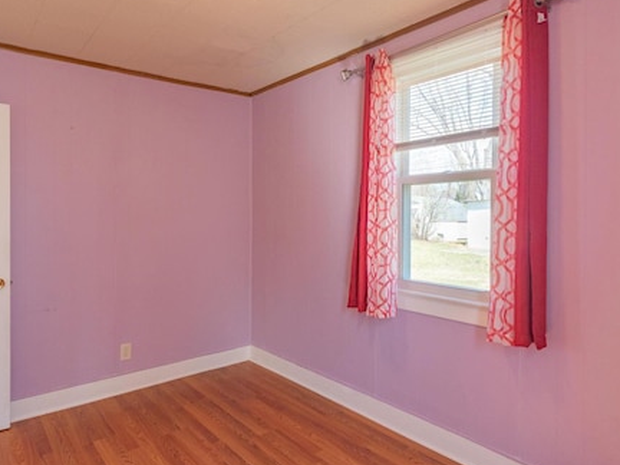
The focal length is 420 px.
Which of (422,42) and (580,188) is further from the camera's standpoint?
(422,42)

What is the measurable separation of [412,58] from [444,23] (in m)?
0.24

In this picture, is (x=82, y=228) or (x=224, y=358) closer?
(x=82, y=228)

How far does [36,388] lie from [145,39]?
246 centimetres

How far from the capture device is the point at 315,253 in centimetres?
328

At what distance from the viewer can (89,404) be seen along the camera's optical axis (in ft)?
9.50

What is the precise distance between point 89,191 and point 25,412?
61.2 inches

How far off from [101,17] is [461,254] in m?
2.46

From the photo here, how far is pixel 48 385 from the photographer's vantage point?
2.77 meters

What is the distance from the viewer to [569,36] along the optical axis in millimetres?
2011

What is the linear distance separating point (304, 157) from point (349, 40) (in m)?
0.93

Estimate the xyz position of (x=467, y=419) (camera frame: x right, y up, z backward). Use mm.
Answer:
(840, -1016, -2431)

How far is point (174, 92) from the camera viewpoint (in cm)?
332

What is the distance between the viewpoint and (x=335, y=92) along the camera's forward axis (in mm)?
3066

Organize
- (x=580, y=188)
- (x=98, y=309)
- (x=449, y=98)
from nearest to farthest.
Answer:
(x=580, y=188)
(x=449, y=98)
(x=98, y=309)

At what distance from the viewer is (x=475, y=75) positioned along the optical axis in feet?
7.74

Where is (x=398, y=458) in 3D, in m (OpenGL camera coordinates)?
(0.47, -1.25, -2.43)

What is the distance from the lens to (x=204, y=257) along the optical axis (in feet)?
11.8

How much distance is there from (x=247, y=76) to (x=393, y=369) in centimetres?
244

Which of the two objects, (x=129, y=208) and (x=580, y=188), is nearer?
(x=580, y=188)

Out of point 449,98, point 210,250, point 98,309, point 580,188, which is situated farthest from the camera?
point 210,250

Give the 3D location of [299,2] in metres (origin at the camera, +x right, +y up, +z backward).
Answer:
(-0.06, 1.23, -2.18)

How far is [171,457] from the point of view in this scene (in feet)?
7.59
